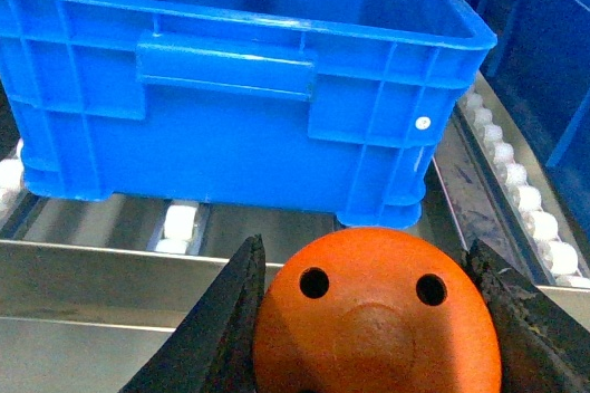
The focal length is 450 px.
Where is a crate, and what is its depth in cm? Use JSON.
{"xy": [219, 44], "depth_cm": 25.9}
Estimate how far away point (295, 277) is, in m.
0.081
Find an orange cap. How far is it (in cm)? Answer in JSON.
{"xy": [373, 323], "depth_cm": 7.4}
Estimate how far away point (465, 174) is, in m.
0.418
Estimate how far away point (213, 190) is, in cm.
33.9
